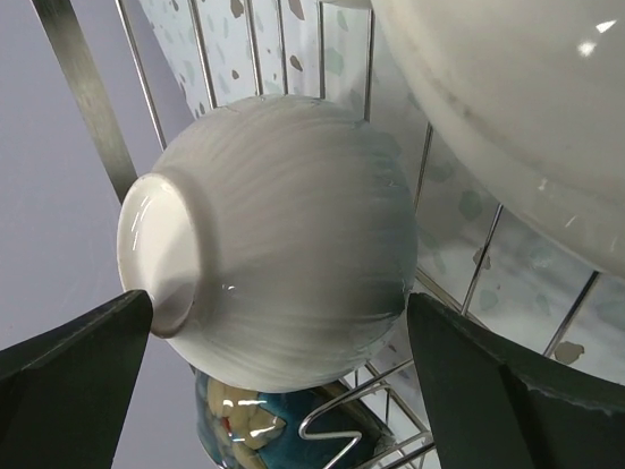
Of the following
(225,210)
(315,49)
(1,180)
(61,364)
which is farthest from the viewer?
(1,180)

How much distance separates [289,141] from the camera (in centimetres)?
13.5

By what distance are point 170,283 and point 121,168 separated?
0.114m

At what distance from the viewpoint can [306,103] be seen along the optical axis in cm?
15.1

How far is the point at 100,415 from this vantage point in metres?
0.109

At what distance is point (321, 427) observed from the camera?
0.654 feet

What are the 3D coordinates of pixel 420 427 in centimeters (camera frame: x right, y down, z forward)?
(7.2, 13.0, 30.0)

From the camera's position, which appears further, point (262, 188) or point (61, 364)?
point (262, 188)

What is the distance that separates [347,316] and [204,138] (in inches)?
2.82

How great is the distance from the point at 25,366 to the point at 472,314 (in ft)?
0.573

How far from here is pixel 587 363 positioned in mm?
157

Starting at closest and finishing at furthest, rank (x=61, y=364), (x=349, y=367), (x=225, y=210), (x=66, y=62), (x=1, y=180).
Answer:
(x=61, y=364) → (x=225, y=210) → (x=349, y=367) → (x=66, y=62) → (x=1, y=180)

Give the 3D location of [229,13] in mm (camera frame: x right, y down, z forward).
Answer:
(-55, -146, 286)

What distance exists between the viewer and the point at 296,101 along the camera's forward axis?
0.151 metres

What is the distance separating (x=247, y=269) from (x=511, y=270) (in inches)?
4.08

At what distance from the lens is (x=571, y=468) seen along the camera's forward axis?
0.202 feet

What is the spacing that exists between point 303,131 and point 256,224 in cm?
3.4

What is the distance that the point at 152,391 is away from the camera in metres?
0.450

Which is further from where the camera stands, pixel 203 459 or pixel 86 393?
pixel 203 459

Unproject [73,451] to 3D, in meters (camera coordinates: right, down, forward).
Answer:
(-0.053, 0.048, 0.096)

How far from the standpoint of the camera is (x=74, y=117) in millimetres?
460

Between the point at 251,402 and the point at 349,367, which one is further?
the point at 251,402

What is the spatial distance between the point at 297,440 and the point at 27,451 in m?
0.138
